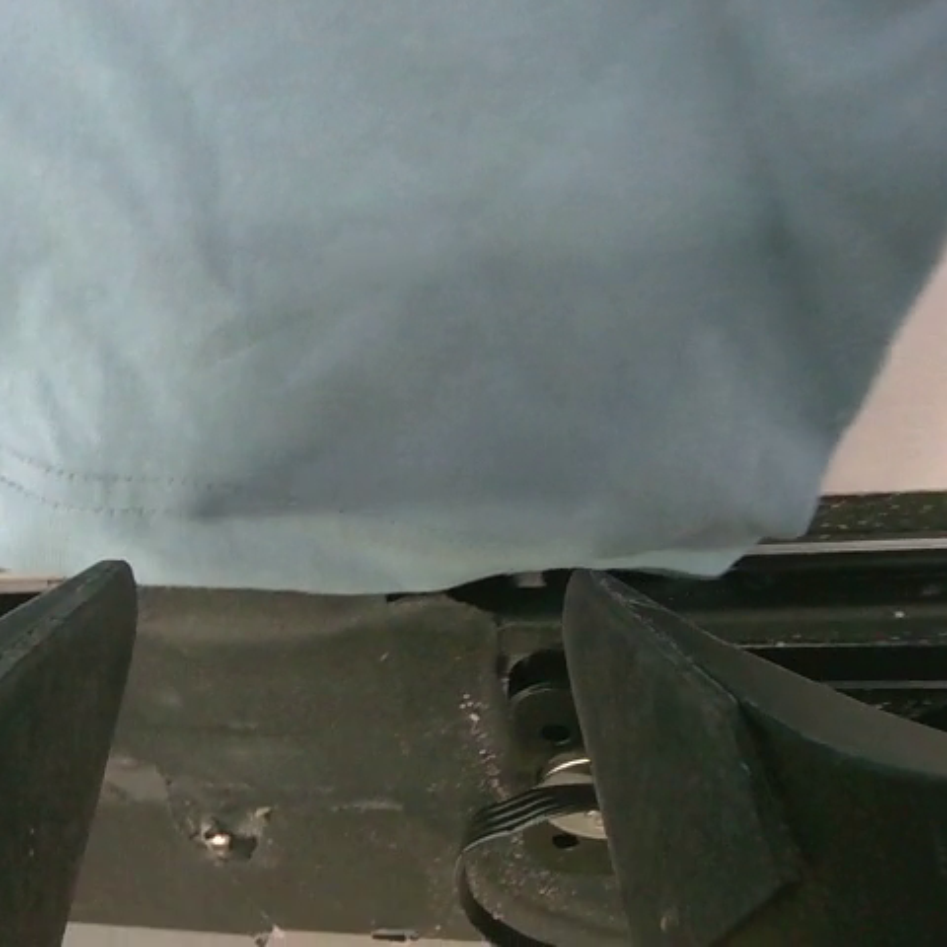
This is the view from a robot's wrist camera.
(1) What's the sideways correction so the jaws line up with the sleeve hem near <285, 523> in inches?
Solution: left 0.5
